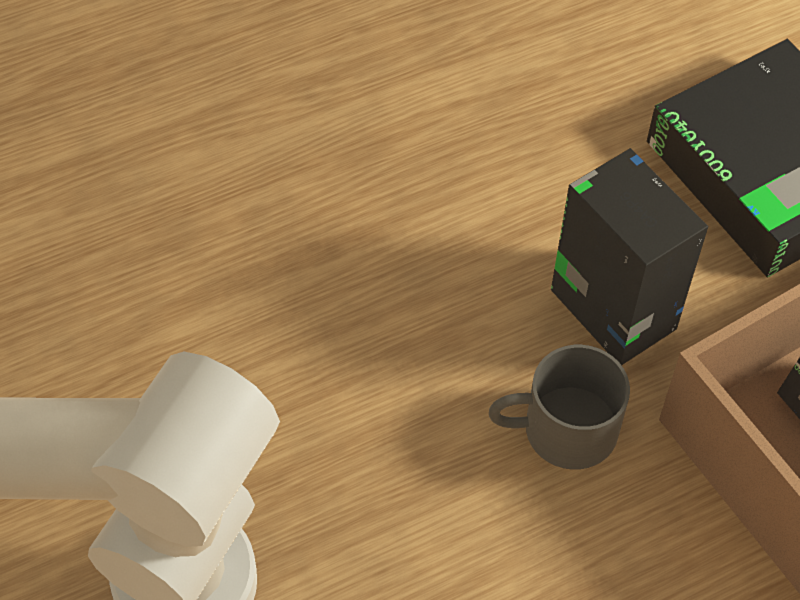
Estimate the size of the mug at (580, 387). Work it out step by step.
Physical span ~ 10.8 cm
Opposite edges: (535, 450), (606, 352)
Apparent span = sqrt((606 - 535)**2 + (450 - 352)**2) = 121 px
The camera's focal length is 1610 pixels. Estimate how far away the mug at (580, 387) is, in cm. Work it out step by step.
Distance = focal length * physical span / apparent span = 1610 * 10.8 / 121 = 143.7 cm
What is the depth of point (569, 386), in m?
1.474
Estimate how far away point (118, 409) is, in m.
1.114
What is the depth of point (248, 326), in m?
1.511
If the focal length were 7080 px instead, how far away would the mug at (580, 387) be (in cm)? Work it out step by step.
Distance = focal length * physical span / apparent span = 7080 * 10.8 / 121 = 631.9 cm
